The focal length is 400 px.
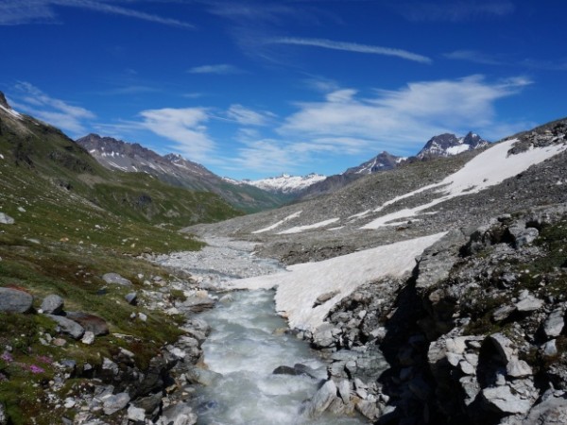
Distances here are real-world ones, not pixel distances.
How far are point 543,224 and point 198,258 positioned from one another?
57.3 meters

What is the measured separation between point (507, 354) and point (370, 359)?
9617 millimetres

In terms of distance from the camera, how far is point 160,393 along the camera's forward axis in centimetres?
1844

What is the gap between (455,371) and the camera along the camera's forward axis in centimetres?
1499

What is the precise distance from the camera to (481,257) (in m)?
21.6

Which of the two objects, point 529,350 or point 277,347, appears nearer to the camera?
point 529,350

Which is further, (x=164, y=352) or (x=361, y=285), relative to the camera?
(x=361, y=285)

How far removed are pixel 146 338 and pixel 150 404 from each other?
6.02 meters

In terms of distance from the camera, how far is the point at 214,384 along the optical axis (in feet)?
69.5

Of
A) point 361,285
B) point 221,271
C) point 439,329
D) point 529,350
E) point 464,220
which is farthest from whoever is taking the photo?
point 464,220

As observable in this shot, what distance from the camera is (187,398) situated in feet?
64.2

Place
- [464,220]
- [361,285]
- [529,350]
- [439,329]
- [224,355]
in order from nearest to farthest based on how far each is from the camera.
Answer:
[529,350] < [439,329] < [224,355] < [361,285] < [464,220]

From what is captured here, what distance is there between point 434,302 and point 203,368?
13.3 m

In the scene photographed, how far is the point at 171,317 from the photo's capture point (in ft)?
96.5

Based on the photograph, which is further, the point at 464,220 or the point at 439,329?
the point at 464,220

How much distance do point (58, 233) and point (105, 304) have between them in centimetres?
3978

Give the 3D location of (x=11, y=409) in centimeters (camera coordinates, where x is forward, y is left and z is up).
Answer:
(1335, 915, -663)

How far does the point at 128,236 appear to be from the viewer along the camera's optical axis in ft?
249

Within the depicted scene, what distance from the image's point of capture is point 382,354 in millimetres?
22734

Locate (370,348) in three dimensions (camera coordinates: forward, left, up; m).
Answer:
(23.48, -5.18, -8.09)

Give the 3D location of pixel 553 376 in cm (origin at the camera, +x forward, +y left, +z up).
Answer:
(1239, -843, -512)

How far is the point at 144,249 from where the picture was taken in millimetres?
67312

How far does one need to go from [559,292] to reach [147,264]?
41.5 meters
